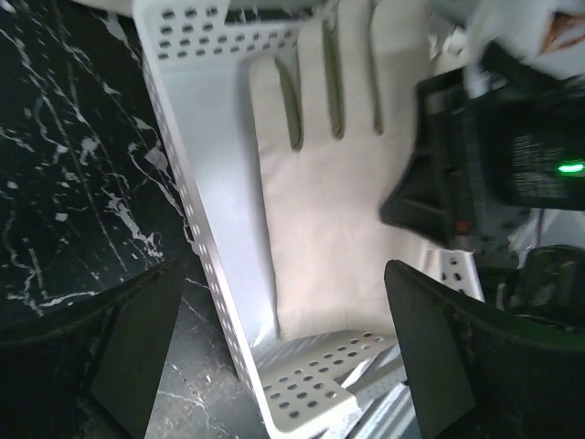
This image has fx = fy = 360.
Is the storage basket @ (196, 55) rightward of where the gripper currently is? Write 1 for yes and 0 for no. 0
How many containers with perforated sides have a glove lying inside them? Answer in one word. One
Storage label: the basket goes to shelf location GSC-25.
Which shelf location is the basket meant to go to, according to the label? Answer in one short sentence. The basket goes to shelf location GSC-25.
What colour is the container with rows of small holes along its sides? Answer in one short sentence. The container is white.
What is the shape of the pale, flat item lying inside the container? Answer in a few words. Like a hand or glove
